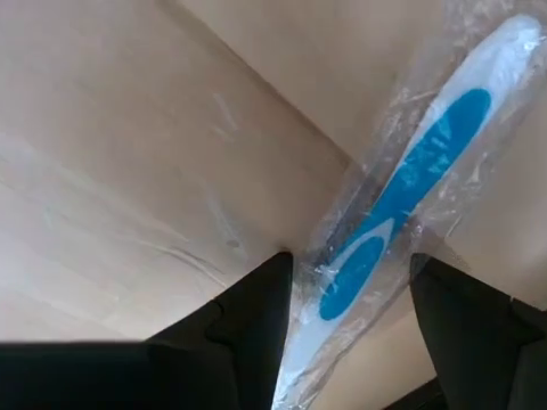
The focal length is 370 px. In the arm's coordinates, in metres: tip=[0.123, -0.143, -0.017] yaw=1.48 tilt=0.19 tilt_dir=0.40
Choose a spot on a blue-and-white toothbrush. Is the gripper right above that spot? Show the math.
Blue-and-white toothbrush: at (430, 171)
Where the gripper would land: (353, 272)
Error right in the image ≈ 0.016 m
Error up in the image ≈ 0.035 m
Image right, in the arm's axes = (cos(yaw), sin(yaw)) = (cos(1.48), sin(1.48)) = (0.091, 0.996)
Image up, in the arm's axes = (-sin(yaw), cos(yaw)) = (-0.996, 0.091)
Move = error right * image right + error up * image up = 0.016 * (0.091, 0.996) + 0.035 * (-0.996, 0.091) = (-0.033, 0.019) m
Target = tip + move = (0.123, -0.143) + (-0.033, 0.019) = (0.090, -0.124) m
Length of the move = sqrt((-0.033)^2 + 0.019^2) = 0.038 m
Lined up (within 0.02 m)? 0.038 >= 0.02, so no
